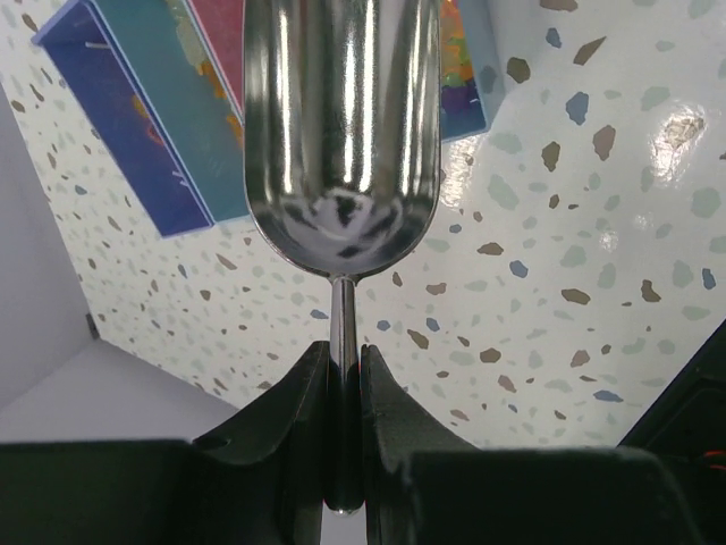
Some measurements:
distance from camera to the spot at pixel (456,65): 26.5 centimetres.
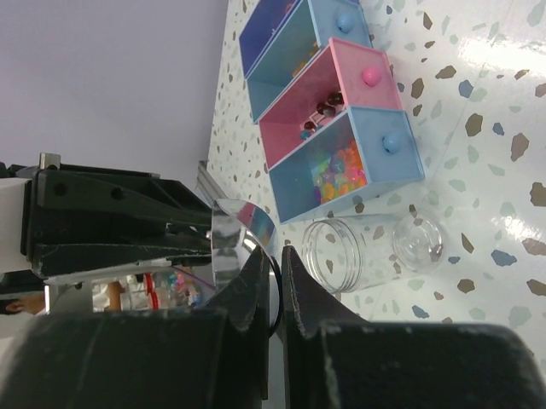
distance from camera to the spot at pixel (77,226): 22.1 centimetres.
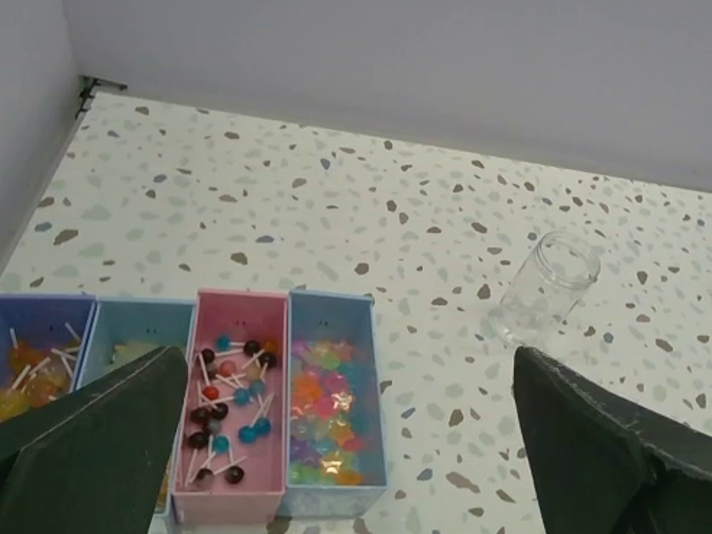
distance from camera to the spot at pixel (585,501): 9.2 centimetres.
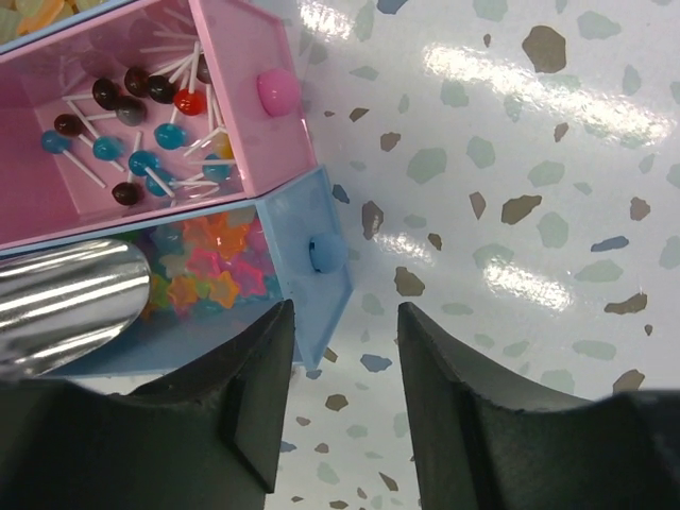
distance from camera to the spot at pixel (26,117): 23.9 centimetres.
